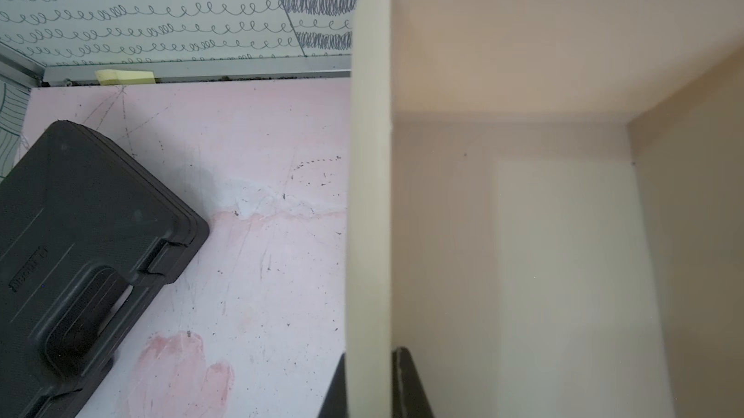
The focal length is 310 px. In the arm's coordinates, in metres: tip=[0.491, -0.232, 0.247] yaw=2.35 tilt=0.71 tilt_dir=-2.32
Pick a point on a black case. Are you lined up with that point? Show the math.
Black case: at (79, 229)
Spot straight below the gripper: (373, 370)
Gap right in the picture ≈ -0.285 m
Gap up in the picture ≈ 0.069 m
Picture right, in the arm's axes = (cos(yaw), sin(yaw)) = (cos(2.35), sin(2.35)) = (-0.703, 0.711)
Picture up, in the arm's axes = (-sin(yaw), cos(yaw)) = (-0.711, -0.703)
Move = gap right · picture right + gap up · picture up = -0.285 · (-0.703, 0.711) + 0.069 · (-0.711, -0.703) = (0.151, -0.251) m
New position = tip + move = (0.491, -0.232) + (0.151, -0.251) = (0.642, -0.483) m
Distance to move = √(0.151² + (-0.251)²) = 0.293 m
Lined up (within 0.02 m)? 0.293 ≥ 0.02, so no
